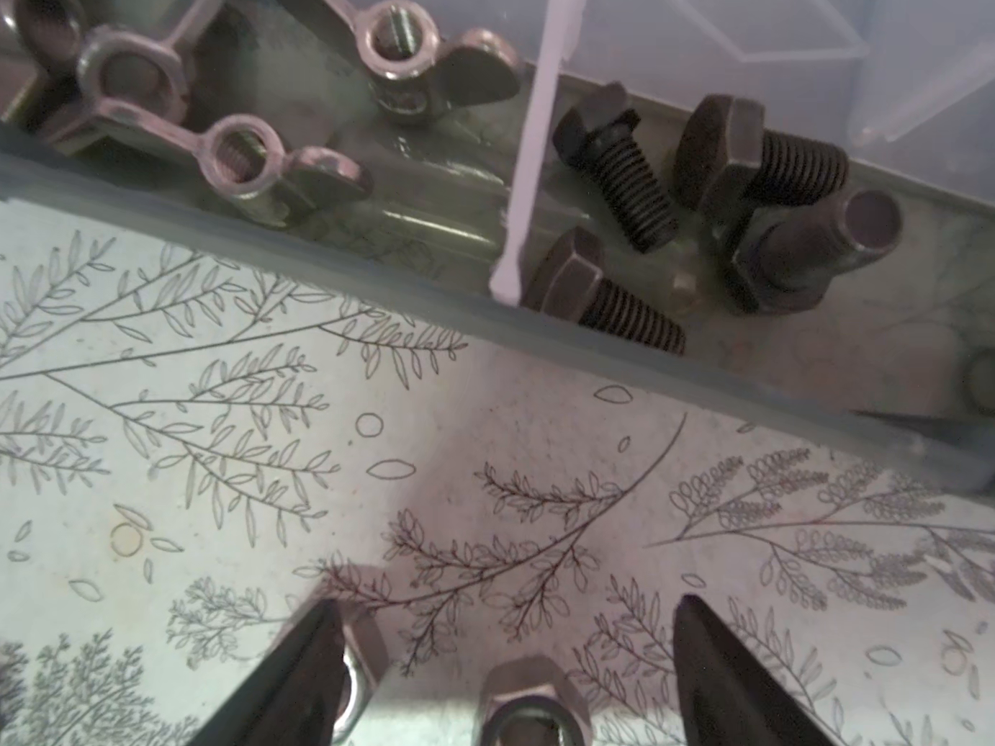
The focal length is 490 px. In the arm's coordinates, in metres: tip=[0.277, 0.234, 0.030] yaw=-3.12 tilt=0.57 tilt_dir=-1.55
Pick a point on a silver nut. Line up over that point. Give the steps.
Silver nut: at (534, 724)
Going straight down, the gripper lands at: (512, 592)
Gap right in the image ~ 0.005 m
Gap up in the image ~ -0.027 m
Image right, in the arm's axes = (cos(yaw), sin(yaw)) = (cos(-3.12), sin(-3.12)) = (-1.000, -0.022)
Image up, in the arm's axes = (-sin(yaw), cos(yaw)) = (0.022, -1.000)
Move = gap right * image right + gap up * image up = 0.005 * (-1.000, -0.022) + (-0.027) * (0.022, -1.000) = (-0.006, 0.027) m
Target = tip + move = (0.277, 0.234) + (-0.006, 0.027) = (0.271, 0.261) m
Length of the move = sqrt((-0.006)**2 + 0.027**2) = 0.028 m
Lined up already (within 0.02 m)? 0.028 >= 0.02, so no
